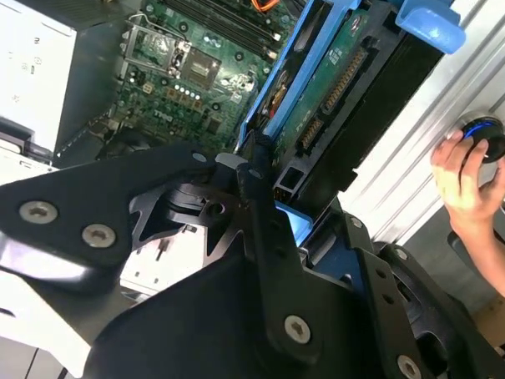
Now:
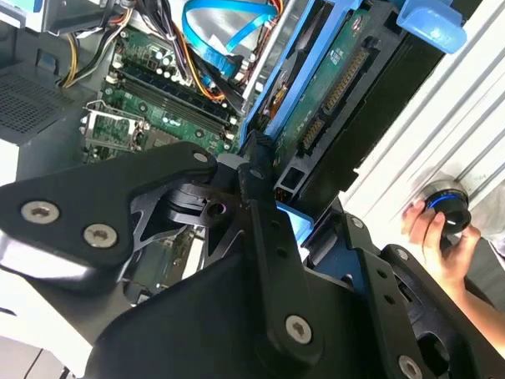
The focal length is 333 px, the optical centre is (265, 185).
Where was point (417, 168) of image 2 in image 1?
[453, 97]
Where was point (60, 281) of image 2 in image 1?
on the gripper
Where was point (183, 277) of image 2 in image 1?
hidden
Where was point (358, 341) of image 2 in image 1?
on the gripper
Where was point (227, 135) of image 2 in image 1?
[269, 54]
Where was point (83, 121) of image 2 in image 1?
[125, 36]
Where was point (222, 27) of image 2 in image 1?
out of view
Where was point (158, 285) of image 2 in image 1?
hidden
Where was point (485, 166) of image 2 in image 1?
out of view
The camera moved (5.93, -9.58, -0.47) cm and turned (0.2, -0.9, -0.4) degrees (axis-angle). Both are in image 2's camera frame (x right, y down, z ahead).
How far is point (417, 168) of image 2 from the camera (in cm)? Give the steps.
Match in image 1: (453, 97)
Lens distortion: small
Corrected for the turn = (453, 97) rotated by (-0.2, 0.9, 0.4) degrees = (460, 99)
Disparity in y = 99 - 168 = -69 px
Pixels from centre = 99 - 185 = -86 px
Depth = (focal length × move down - pixels from centre × move ahead) / disparity = (333 × (-9.58) - (-86) × (-0.47)) / (-69) = (-3190.14 - 40.42) / (-69) = -3230.56 / (-69) = 46.8 cm
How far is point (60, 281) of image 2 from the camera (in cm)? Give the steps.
Match in image 1: it moves with the camera, so can't triangulate
Depth ≈ 6.2 cm
